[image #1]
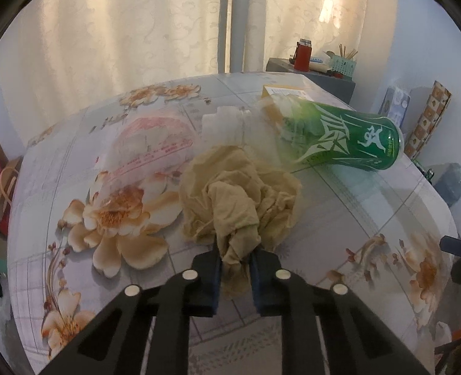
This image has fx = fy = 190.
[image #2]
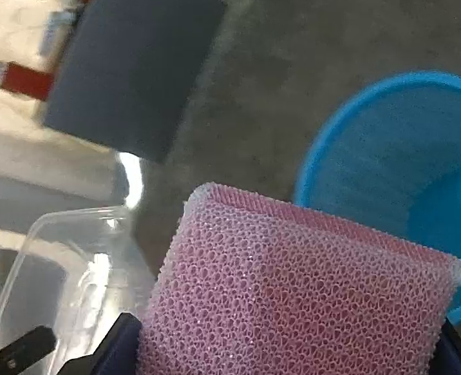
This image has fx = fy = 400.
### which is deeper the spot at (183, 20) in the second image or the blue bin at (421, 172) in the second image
the spot at (183, 20) in the second image

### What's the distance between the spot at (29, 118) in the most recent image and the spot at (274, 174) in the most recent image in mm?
~869 mm

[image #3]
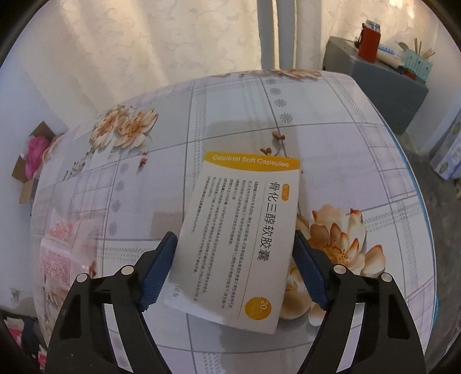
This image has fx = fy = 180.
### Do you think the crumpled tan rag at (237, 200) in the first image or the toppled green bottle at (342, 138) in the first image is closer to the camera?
the crumpled tan rag

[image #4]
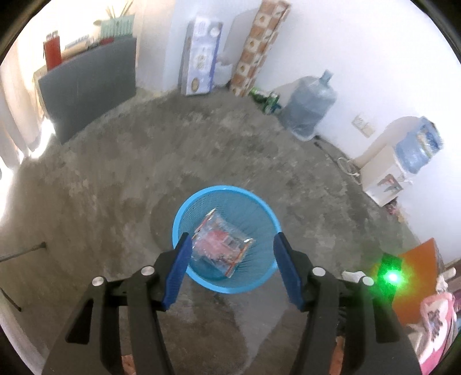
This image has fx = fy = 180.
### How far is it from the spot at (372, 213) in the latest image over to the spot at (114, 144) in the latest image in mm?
~1570 mm

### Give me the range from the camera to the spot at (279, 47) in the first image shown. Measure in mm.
~939 mm

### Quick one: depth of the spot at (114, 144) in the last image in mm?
~659 mm

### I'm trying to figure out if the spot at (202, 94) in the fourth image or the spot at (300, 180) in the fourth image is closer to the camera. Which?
the spot at (300, 180) in the fourth image

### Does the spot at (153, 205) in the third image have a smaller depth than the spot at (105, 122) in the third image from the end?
yes

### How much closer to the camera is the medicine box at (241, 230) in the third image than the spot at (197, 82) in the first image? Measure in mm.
256 mm

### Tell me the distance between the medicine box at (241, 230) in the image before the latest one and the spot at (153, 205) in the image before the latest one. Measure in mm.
~99 mm

